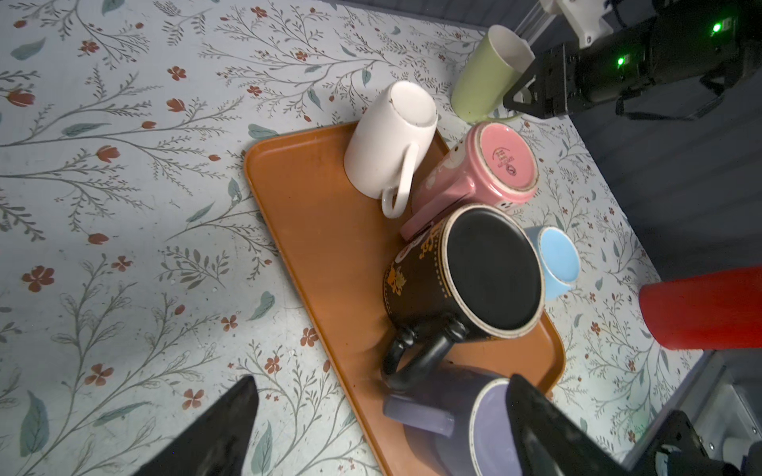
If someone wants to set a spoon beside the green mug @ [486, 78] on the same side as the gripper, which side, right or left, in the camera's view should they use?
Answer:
left
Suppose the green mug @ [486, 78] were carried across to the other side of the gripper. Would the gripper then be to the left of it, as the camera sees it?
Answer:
no
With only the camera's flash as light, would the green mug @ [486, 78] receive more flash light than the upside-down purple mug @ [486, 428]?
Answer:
no
